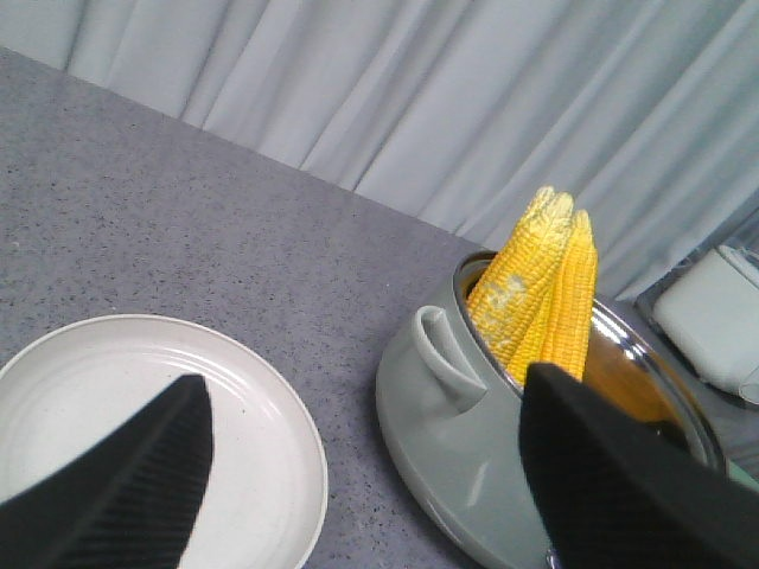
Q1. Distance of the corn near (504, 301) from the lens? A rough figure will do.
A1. 42 cm.

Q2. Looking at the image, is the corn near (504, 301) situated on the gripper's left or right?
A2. Right.

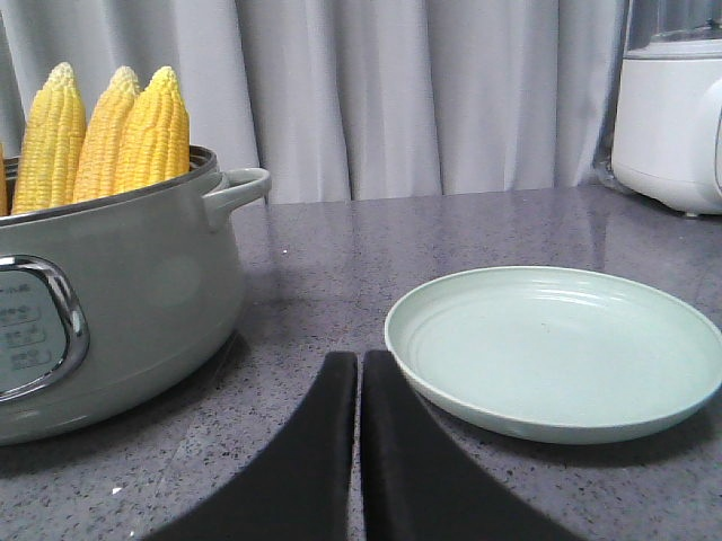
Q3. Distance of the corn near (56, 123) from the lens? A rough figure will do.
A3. 43 cm.

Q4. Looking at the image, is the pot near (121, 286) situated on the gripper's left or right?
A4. Left.

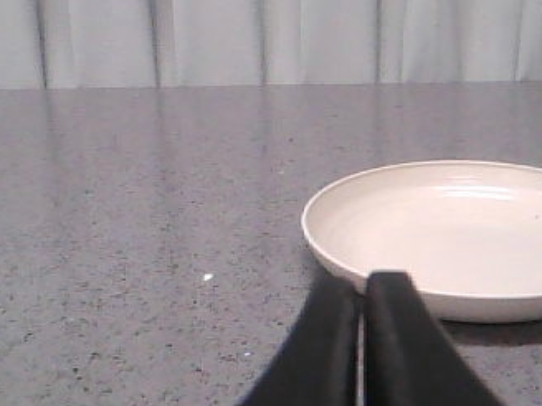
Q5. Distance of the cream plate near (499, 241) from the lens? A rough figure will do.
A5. 49 cm.

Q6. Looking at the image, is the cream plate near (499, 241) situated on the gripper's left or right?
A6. Right.

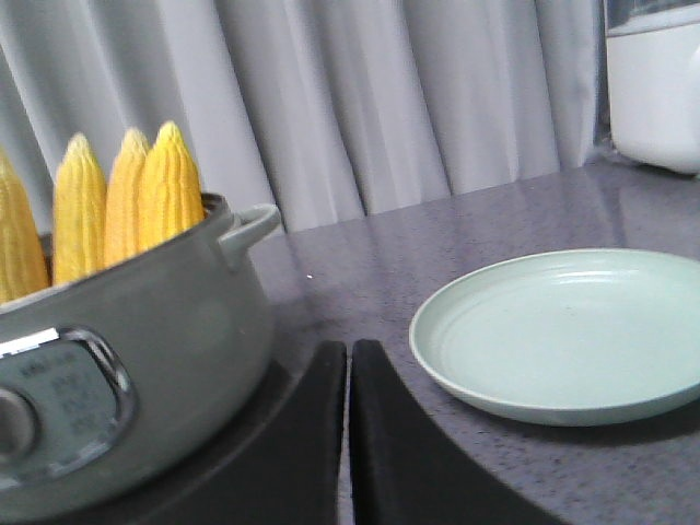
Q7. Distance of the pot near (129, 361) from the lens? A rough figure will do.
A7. 30 cm.

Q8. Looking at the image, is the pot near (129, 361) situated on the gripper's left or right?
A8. Left.

